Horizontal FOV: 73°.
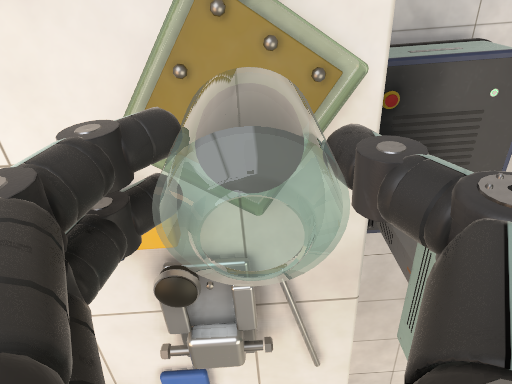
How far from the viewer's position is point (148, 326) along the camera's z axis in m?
0.59

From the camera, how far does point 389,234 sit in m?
0.96

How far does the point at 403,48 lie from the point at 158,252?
2.868ft

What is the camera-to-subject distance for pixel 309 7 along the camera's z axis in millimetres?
350

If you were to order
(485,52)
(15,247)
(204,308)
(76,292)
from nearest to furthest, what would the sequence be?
(15,247) < (76,292) < (204,308) < (485,52)

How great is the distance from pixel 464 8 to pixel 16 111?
1.19 metres

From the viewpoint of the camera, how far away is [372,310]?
1711 millimetres

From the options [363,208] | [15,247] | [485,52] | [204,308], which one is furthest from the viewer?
[485,52]

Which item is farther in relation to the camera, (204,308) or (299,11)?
(204,308)

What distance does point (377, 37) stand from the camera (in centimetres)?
36.6

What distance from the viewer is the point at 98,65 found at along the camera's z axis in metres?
0.37

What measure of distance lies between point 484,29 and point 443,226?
1271mm

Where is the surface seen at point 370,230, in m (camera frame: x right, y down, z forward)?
(0.373, 0.125, 1.126)

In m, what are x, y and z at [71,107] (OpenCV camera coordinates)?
(-0.211, -0.097, 0.396)

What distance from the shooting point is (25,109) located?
15.56 inches

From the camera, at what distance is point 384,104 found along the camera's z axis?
2.980ft

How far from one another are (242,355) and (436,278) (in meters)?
0.54

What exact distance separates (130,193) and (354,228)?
15.98 inches

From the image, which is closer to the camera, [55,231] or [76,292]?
[55,231]

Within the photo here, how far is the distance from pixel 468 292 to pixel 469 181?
4.1cm

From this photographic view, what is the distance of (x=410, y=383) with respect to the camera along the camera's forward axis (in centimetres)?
6.4

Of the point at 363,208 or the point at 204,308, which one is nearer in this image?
the point at 363,208

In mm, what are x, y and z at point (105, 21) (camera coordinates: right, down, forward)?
(-153, -173, 351)
